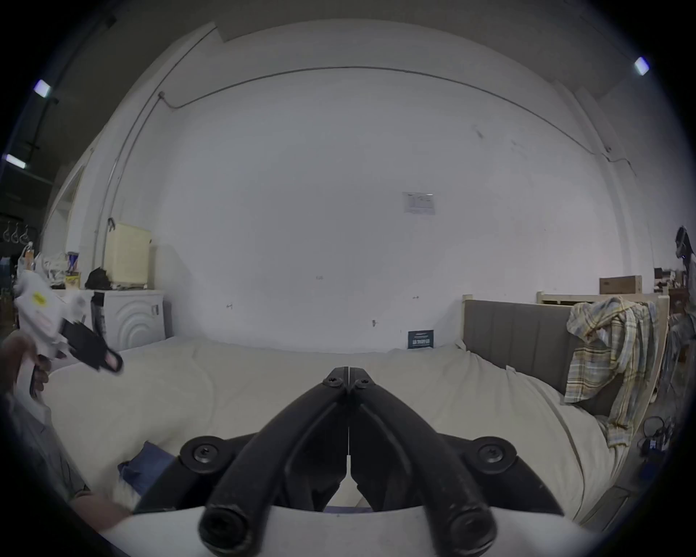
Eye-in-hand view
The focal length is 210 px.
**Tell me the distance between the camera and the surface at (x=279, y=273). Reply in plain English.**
It's 1.30 m away.

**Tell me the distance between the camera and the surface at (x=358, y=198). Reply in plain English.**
It's 1.32 m away.

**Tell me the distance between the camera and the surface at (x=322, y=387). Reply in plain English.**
It's 0.09 m away.

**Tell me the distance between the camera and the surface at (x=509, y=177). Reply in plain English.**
It's 1.32 m away.

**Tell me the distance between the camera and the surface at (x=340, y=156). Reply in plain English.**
It's 1.34 m away.

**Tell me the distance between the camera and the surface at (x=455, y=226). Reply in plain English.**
It's 1.30 m away.

